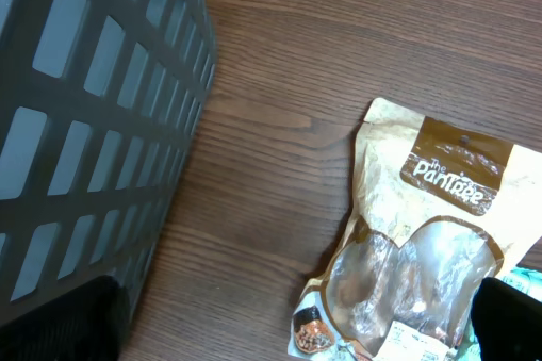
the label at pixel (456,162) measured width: 69 millimetres
